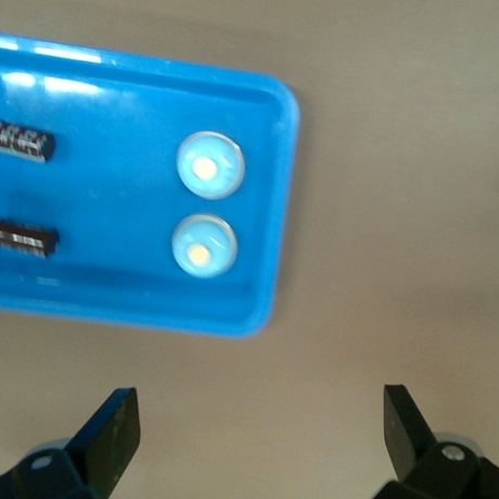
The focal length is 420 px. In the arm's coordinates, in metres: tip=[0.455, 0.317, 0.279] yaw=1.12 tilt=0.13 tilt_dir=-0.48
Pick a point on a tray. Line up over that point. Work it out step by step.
Tray: pixel (119, 112)
Where the gripper would land: (276, 240)
Offset right in the image ≈ -0.152 m
Offset up in the image ≈ 0.125 m
Image right, in the arm's axes = (cos(yaw), sin(yaw)) = (cos(1.12), sin(1.12)) = (0.436, 0.900)
Image up, in the arm's axes = (-sin(yaw), cos(yaw)) = (-0.900, 0.436)
Move = offset right * image right + offset up * image up = -0.152 * (0.436, 0.900) + 0.125 * (-0.900, 0.436) = (-0.179, -0.082) m
New position = tip + move = (0.455, 0.317) + (-0.179, -0.082) = (0.276, 0.235) m
Distance to move = sqrt((-0.179)^2 + (-0.082)^2) = 0.197 m
Lined up before the move (within 0.02 m)? 0.197 >= 0.02, so no
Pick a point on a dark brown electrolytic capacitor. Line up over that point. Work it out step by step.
Dark brown electrolytic capacitor: pixel (39, 241)
Where the gripper would land: (276, 240)
Offset right in the image ≈ -0.233 m
Offset up in the image ≈ 0.003 m
Image right, in the arm's axes = (cos(yaw), sin(yaw)) = (cos(1.12), sin(1.12)) = (0.436, 0.900)
Image up, in the arm's axes = (-sin(yaw), cos(yaw)) = (-0.900, 0.436)
Move = offset right * image right + offset up * image up = -0.233 * (0.436, 0.900) + 0.003 * (-0.900, 0.436) = (-0.104, -0.208) m
New position = tip + move = (0.455, 0.317) + (-0.104, -0.208) = (0.351, 0.109) m
Distance to move = sqrt((-0.104)^2 + (-0.208)^2) = 0.233 m
Lined up before the move (within 0.02 m)? 0.233 >= 0.02, so no
